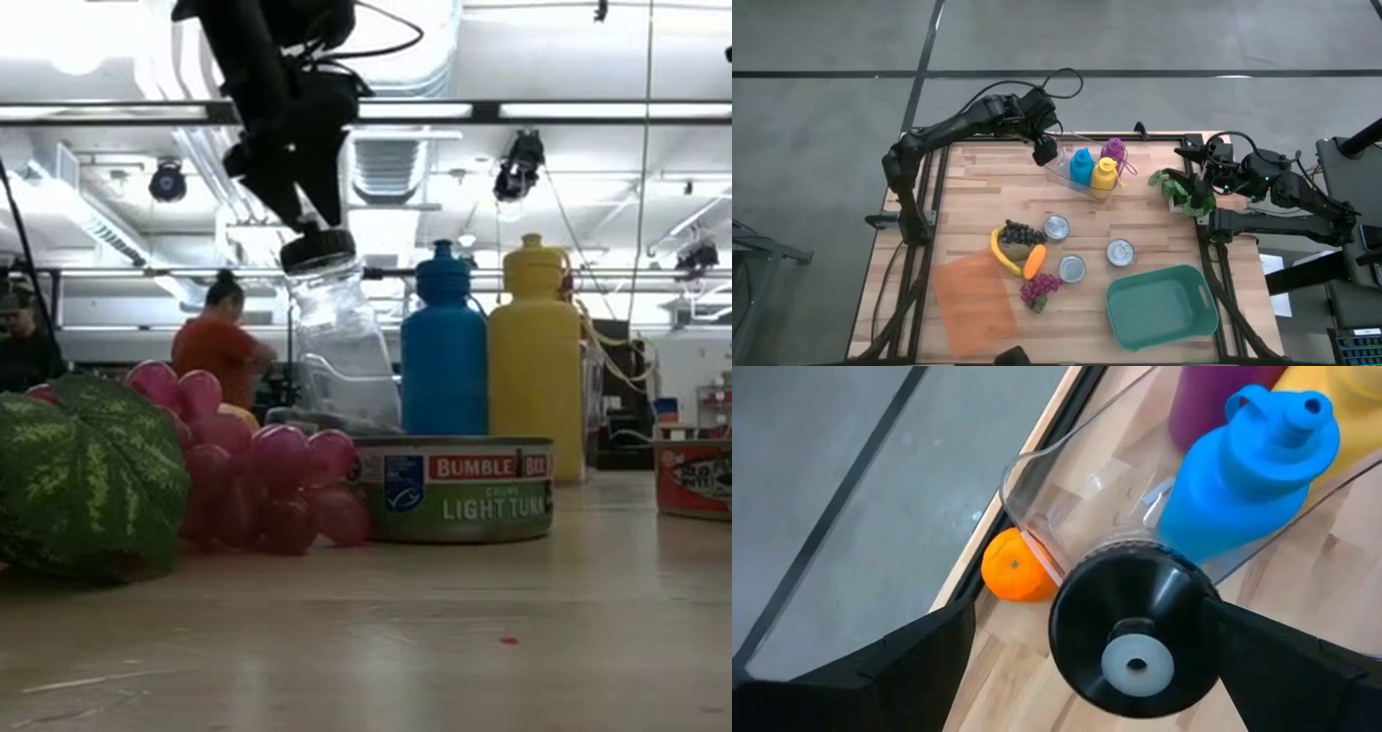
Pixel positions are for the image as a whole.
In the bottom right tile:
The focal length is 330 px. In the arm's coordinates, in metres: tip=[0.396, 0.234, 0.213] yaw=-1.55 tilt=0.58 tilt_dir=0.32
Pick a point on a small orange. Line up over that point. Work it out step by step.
Small orange: pixel (1014, 565)
Where the gripper would land: (1093, 610)
Offset right in the picture ≈ -0.085 m
Offset up in the picture ≈ 0.044 m
Picture right, in the arm's axes = (cos(yaw), sin(yaw)) = (cos(-1.55), sin(-1.55)) = (0.021, -1.000)
Picture up, in the arm's axes = (-sin(yaw), cos(yaw)) = (1.000, 0.021)
Move = offset right · picture right + offset up · picture up = -0.085 · (0.021, -1.000) + 0.044 · (1.000, 0.021) = (0.042, 0.086) m
Goal = tip + move = (0.396, 0.234) + (0.042, 0.086) = (0.438, 0.320) m
Distance to move = √(0.042² + 0.086²) = 0.096 m
Lined up before moving (within 0.02 m)? 0.096 ≥ 0.02, so no
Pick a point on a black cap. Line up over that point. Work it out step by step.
Black cap: pixel (1135, 637)
Where the gripper would land: (1093, 610)
Offset right in the picture ≈ 0.014 m
Offset up in the picture ≈ -0.009 m
Picture right, in the arm's axes = (cos(yaw), sin(yaw)) = (cos(-1.55), sin(-1.55)) = (0.021, -1.000)
Picture up, in the arm's axes = (-sin(yaw), cos(yaw)) = (1.000, 0.021)
Move = offset right · picture right + offset up · picture up = 0.014 · (0.021, -1.000) + (-0.009) · (1.000, 0.021) = (-0.009, -0.014) m
Goal = tip + move = (0.396, 0.234) + (-0.009, -0.014) = (0.387, 0.220) m
Distance to move = √((-0.009)² + (-0.014)²) = 0.017 m
Lined up before moving (within 0.02 m)? 0.017 < 0.02, so yes
